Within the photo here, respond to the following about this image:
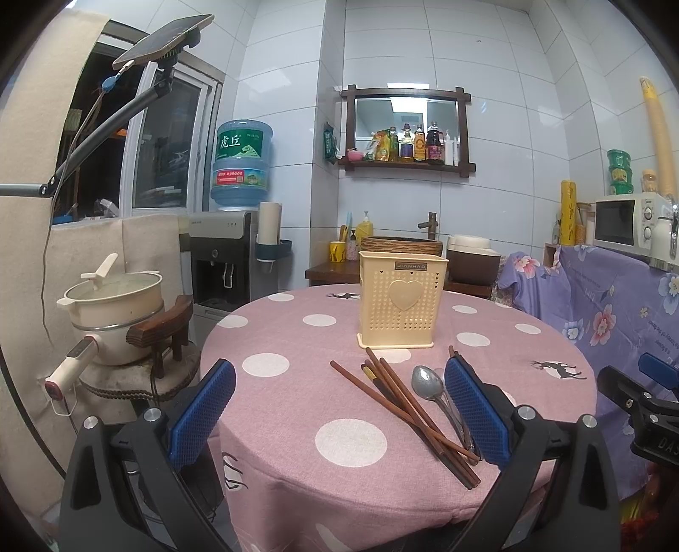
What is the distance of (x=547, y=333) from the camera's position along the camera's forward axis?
460mm

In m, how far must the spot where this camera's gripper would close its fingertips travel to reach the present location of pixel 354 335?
0.36

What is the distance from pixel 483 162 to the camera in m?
1.20

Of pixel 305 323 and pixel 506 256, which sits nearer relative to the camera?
pixel 305 323

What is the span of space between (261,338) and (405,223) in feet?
3.87

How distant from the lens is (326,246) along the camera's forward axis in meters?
1.37

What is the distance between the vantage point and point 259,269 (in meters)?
1.06

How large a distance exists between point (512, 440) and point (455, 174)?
151.1cm

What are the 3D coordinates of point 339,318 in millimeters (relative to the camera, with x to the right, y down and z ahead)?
(-1, 74, 566)

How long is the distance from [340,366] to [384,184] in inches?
50.05

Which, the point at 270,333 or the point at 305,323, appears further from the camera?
the point at 305,323

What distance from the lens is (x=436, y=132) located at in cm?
115.2

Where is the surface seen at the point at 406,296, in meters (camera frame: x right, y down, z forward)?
(0.106, 0.019, 0.407)

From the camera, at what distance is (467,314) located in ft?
1.98

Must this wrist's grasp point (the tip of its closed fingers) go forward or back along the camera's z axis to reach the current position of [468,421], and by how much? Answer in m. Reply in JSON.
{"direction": "back", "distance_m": 0.050}

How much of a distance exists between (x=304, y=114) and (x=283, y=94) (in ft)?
0.63

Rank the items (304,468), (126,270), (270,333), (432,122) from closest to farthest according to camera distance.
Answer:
(304,468)
(270,333)
(126,270)
(432,122)

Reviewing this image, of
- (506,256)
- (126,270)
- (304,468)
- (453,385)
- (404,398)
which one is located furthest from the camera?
(506,256)

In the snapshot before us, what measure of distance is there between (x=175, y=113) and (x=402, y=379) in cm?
134.9

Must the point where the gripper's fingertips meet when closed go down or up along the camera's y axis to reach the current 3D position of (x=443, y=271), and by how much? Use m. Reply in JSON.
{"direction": "up", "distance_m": 0.056}

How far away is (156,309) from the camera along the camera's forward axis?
1.669ft

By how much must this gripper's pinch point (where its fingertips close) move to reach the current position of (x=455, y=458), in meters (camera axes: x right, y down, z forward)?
(0.107, 0.126, 0.054)

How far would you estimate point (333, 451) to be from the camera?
20.9 centimetres

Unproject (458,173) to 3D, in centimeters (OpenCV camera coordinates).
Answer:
(65.9, -62.1, 124.4)

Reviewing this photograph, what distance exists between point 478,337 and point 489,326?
0.08m

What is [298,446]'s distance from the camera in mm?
212

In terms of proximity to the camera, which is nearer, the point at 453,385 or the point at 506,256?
the point at 453,385
